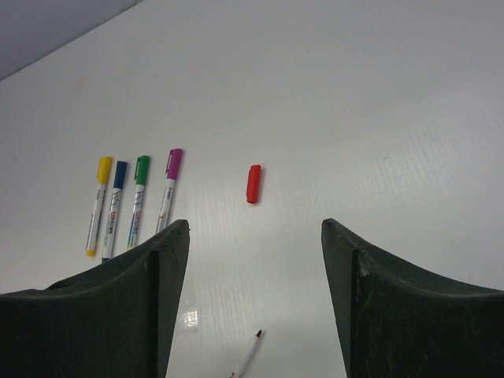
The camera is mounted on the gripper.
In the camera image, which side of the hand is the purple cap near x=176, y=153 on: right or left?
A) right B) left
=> B
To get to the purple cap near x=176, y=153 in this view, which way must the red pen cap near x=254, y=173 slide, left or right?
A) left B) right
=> A
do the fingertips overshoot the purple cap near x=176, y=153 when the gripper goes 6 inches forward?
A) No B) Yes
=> A
